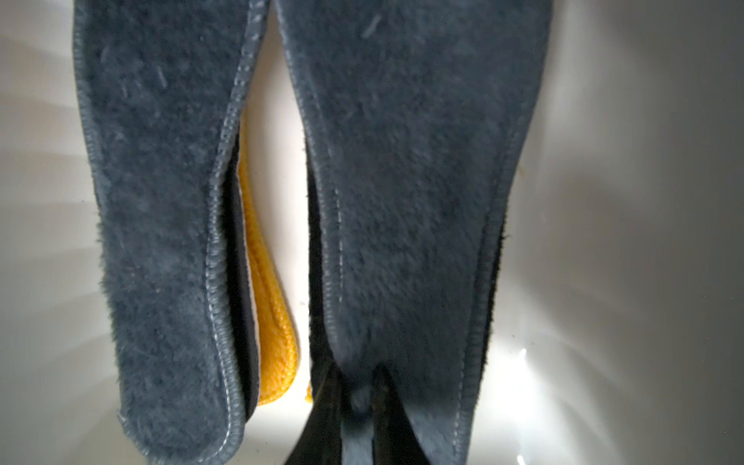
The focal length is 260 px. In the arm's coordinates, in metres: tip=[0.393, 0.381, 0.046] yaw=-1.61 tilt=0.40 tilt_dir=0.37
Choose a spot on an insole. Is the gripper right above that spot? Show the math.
Insole: pixel (402, 202)
Going straight down, the gripper lands at: (362, 377)
Error right in the picture ≈ 0.014 m
Error up in the picture ≈ 0.060 m
Picture right, in the arm's axes = (cos(yaw), sin(yaw)) = (cos(-1.61), sin(-1.61)) = (-0.039, -0.999)
Picture up, in the arm's axes = (-sin(yaw), cos(yaw)) = (0.999, -0.039)
Move = error right × picture right + error up × picture up = 0.014 × (-0.039, -0.999) + 0.060 × (0.999, -0.039) = (0.059, -0.016) m
New position = tip + move = (0.393, 0.381) + (0.059, -0.016) = (0.452, 0.365) m
Length of the move = √(0.059² + (-0.016)²) = 0.061 m
Lined up (within 0.02 m)? 0.061 ≥ 0.02, so no
